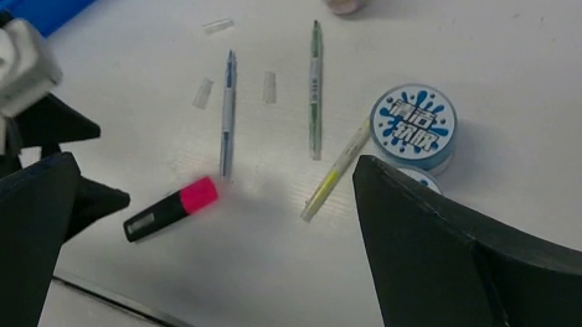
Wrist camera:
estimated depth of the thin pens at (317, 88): 0.474 m
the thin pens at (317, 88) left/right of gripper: right
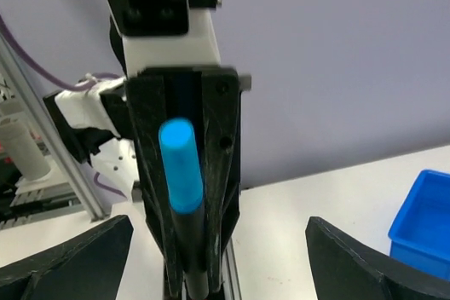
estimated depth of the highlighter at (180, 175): 0.142 m
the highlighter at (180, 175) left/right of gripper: left
